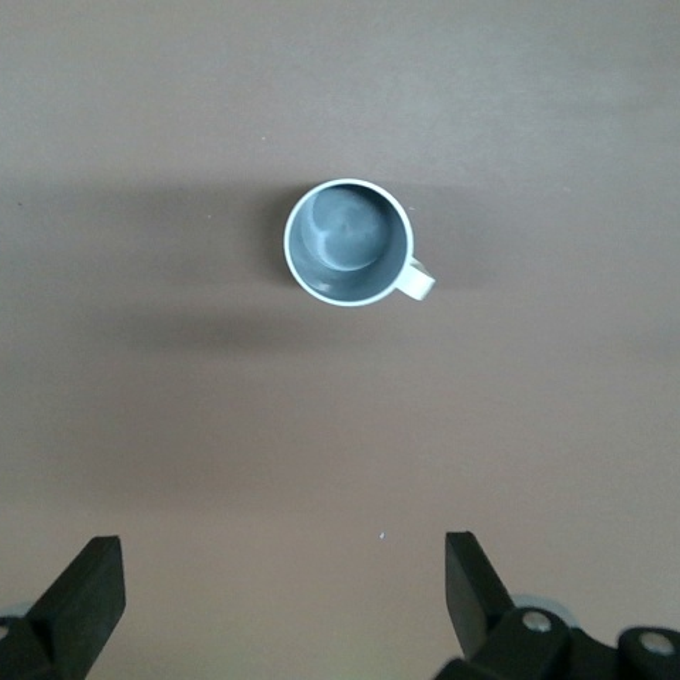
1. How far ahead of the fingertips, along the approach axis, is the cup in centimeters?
around 29 cm
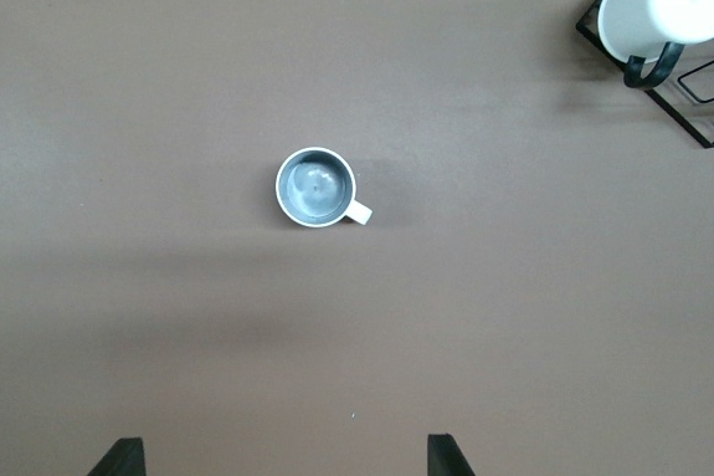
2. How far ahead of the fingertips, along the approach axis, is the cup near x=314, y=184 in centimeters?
around 43 cm
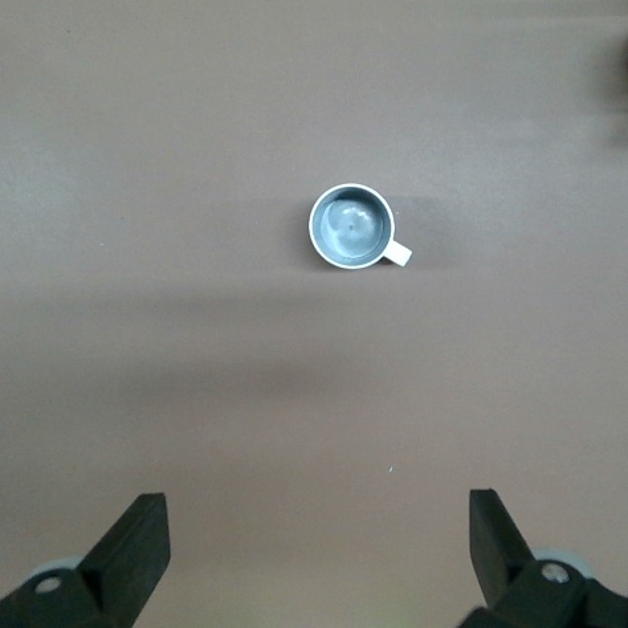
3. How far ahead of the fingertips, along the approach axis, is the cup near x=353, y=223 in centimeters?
around 43 cm
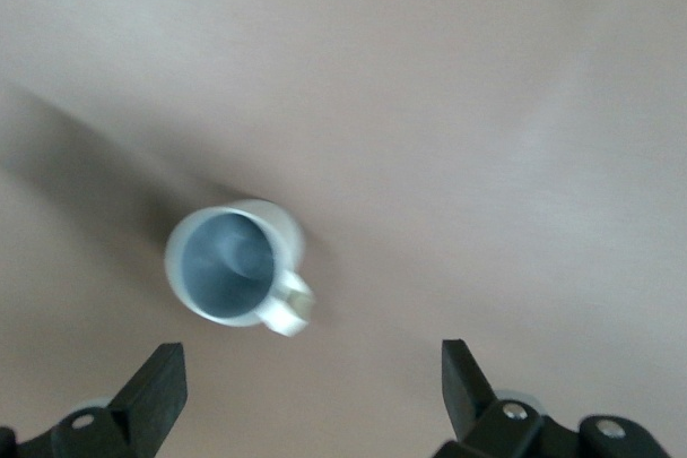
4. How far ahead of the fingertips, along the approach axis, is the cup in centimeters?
around 21 cm
